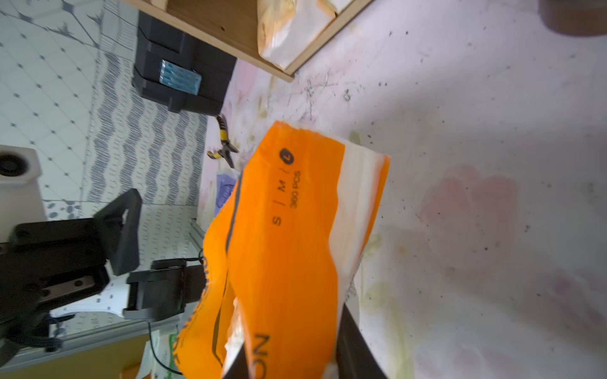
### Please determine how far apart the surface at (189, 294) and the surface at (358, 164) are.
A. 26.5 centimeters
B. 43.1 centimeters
B. 43.1 centimeters

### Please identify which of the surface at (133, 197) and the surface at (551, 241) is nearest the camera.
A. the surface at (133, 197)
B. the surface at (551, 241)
B. the surface at (551, 241)

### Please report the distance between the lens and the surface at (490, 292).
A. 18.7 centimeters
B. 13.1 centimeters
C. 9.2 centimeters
B. 13.1 centimeters

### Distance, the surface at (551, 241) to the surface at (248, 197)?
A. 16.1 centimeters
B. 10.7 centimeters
A. 16.1 centimeters

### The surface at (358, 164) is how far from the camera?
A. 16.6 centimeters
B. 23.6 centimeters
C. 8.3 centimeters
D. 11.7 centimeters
C. 8.3 centimeters

